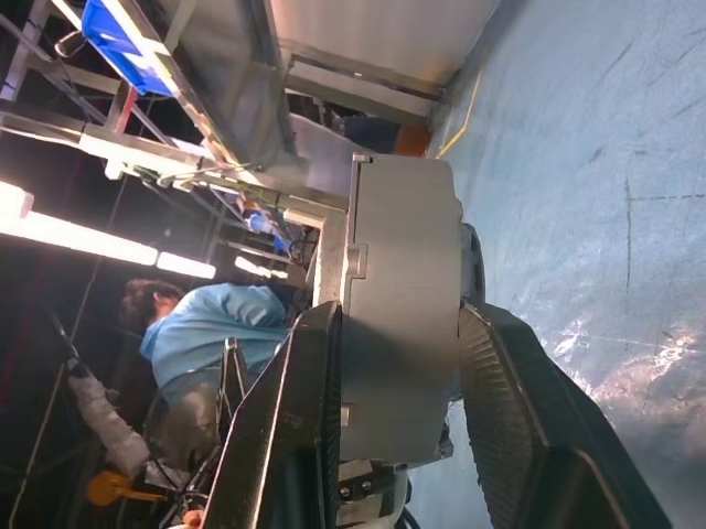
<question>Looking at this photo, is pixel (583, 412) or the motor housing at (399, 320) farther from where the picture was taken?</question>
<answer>The motor housing at (399, 320).</answer>
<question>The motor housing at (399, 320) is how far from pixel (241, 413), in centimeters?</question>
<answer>4.0 cm.</answer>
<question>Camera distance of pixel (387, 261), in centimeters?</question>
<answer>9.7 cm.</answer>
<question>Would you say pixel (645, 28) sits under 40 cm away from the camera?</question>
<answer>Yes.</answer>
